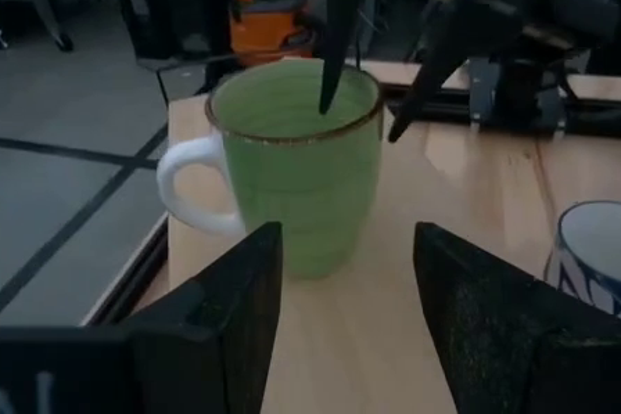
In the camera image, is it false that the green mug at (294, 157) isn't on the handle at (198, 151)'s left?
No.
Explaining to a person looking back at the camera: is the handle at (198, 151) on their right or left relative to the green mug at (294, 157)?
Right.
